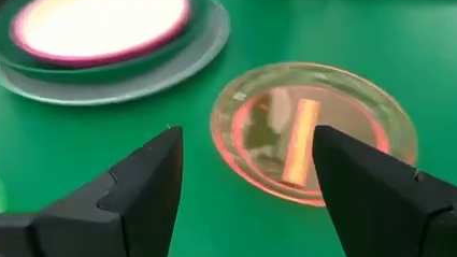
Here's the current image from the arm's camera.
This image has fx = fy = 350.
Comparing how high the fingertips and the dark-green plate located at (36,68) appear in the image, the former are lower.
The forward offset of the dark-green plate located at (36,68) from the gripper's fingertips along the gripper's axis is 220 mm.
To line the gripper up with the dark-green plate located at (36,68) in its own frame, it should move 182 mm to the left and 41 mm down.
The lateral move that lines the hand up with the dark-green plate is 182 mm to the left.
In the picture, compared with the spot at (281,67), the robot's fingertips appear lower.
